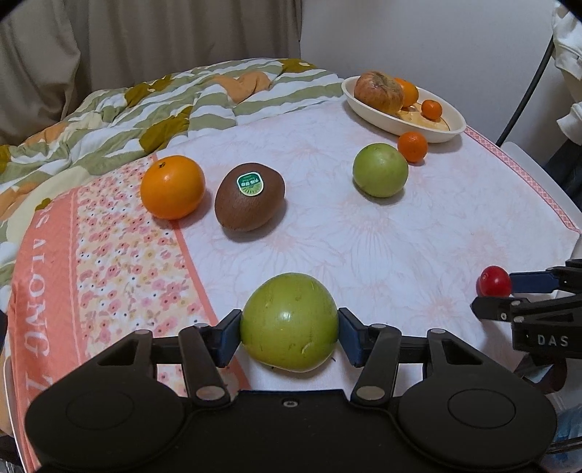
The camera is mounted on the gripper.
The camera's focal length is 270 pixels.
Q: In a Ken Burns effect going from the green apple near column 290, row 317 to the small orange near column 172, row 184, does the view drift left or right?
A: left
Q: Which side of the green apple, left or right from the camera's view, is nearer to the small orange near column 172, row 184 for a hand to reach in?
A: left
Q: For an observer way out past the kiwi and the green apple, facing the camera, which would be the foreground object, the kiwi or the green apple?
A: the kiwi
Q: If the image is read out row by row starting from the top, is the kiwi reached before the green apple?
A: yes
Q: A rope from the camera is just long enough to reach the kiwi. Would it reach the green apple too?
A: yes
